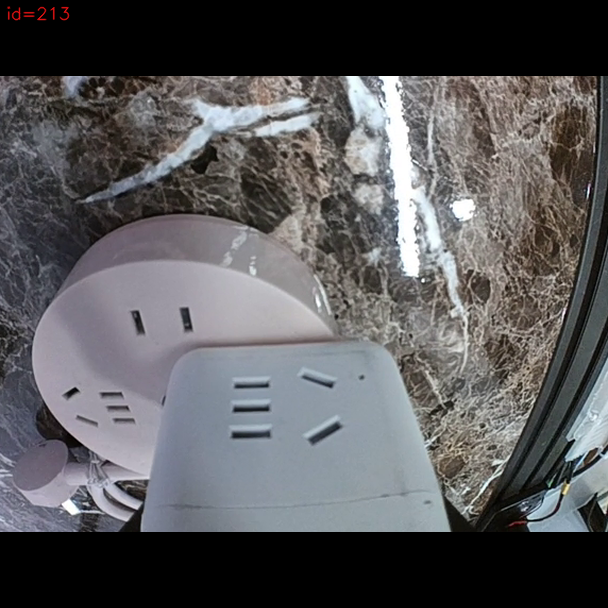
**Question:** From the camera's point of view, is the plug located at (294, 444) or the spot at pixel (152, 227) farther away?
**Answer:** The spot at pixel (152, 227).

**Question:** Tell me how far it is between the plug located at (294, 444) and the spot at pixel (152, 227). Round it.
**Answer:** 7cm.

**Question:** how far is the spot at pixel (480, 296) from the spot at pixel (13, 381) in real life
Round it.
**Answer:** 21cm.

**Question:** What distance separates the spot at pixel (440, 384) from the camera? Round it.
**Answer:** 16cm.

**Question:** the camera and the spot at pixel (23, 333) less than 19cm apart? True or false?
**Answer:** True.

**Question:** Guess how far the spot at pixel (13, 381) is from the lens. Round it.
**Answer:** 13cm.

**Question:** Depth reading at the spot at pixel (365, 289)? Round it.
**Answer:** 12cm.

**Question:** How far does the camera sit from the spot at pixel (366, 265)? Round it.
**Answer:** 12cm.

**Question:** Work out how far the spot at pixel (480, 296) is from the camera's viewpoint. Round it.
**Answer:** 13cm.

